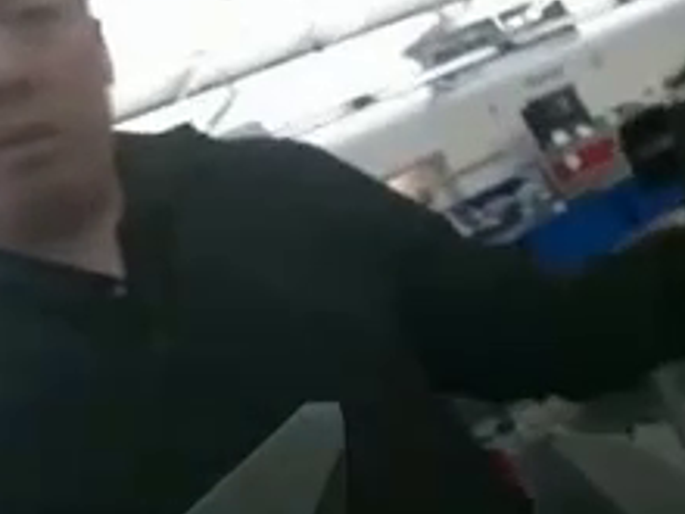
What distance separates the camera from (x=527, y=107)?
490.5 centimetres

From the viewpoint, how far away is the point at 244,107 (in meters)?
4.520

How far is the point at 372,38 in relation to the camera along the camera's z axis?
15.539ft

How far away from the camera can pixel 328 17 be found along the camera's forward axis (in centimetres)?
463.6

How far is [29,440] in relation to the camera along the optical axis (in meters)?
0.585

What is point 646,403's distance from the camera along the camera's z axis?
12.196 feet

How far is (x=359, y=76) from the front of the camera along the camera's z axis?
470.3 cm

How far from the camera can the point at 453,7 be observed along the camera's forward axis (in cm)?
485.9

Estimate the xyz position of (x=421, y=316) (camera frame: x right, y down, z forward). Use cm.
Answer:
(6.1, 4.6, 78.6)

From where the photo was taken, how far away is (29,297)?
2.088 feet

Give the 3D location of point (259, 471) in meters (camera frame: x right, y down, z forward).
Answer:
(-0.007, 0.018, 0.084)
